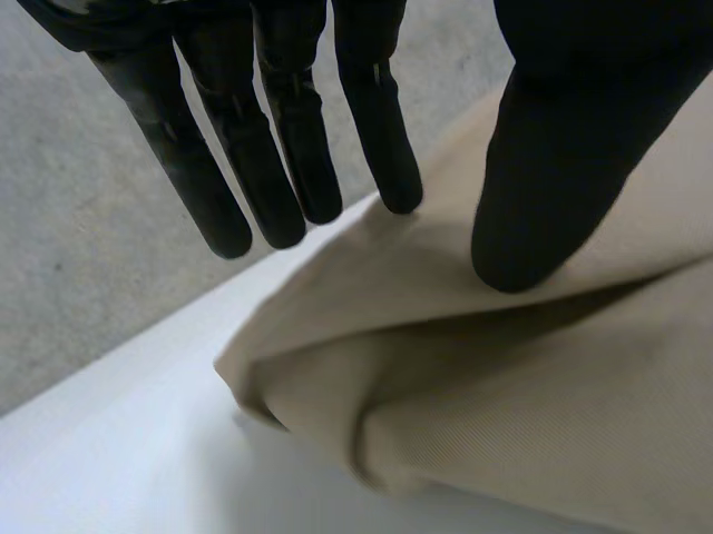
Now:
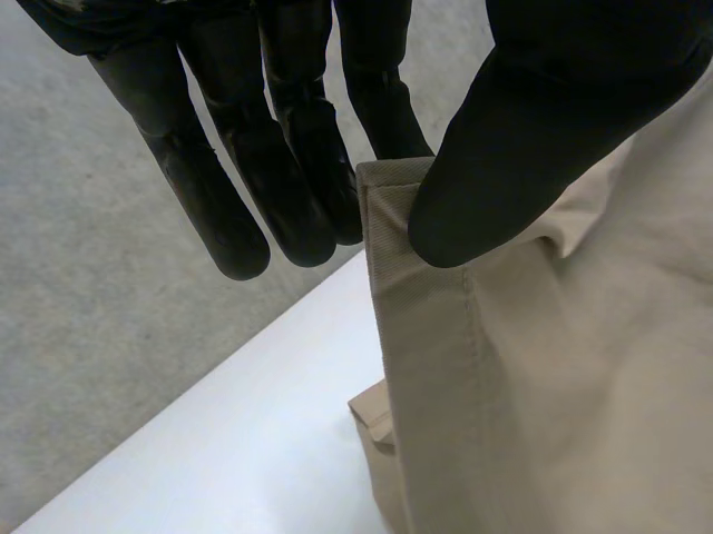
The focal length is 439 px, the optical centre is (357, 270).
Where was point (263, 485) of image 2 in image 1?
[191, 476]
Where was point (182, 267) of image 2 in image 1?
[120, 177]
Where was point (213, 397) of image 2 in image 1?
[142, 357]
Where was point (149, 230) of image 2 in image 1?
[77, 117]
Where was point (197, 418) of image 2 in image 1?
[113, 384]
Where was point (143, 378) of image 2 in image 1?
[44, 326]
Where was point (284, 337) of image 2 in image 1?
[254, 285]
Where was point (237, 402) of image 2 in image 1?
[175, 360]
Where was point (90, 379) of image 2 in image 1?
out of view
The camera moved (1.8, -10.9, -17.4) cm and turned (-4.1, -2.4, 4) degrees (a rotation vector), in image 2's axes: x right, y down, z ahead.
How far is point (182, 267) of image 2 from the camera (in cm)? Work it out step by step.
In image 1: (120, 177)
Lens distortion: small
Without the rotation = (120, 177) rotated by (4.1, 2.4, -4) degrees = (133, 162)
Disparity in y = 162 - 267 = -105 px
Pixels from centre = 162 - 270 = -108 px
Depth = (focal length · move down - pixels from centre · move ahead) / disparity = (439 · (-10.9) - (-108) · (-17.4)) / (-105) = (-4785.1 - 1879.2) / (-105) = -6664.3 / (-105) = 63.5 cm
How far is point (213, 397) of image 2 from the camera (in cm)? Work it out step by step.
In image 1: (142, 357)
Lens distortion: small
Without the rotation = (142, 357) rotated by (4.1, 2.4, -4) degrees = (172, 337)
Disparity in y = 337 - 397 = -60 px
Pixels from centre = 337 - 270 = 67 px
Depth = (focal length · move down - pixels from centre · move ahead) / disparity = (439 · (-10.9) - 67 · (-17.4)) / (-60) = (-4785.1 - (-1165.8)) / (-60) = -3619.3 / (-60) = 60.3 cm
